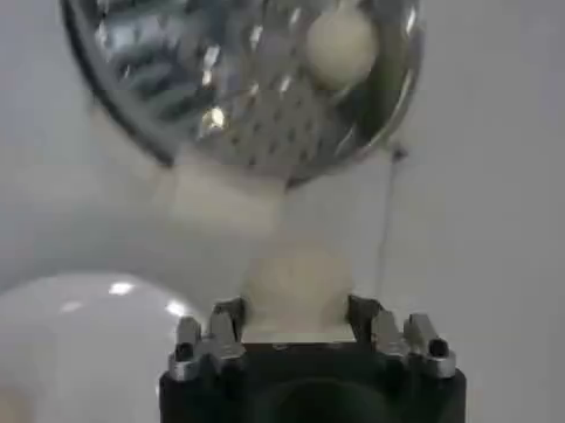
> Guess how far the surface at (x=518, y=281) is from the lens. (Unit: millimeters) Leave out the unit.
634
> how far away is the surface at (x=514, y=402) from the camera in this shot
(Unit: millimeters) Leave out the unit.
609
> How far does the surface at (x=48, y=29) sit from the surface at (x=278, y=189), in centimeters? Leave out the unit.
33.4
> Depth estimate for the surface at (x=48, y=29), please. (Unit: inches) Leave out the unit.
16.2
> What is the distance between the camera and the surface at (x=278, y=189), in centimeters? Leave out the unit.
28.9
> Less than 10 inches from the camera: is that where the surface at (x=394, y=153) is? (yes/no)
no
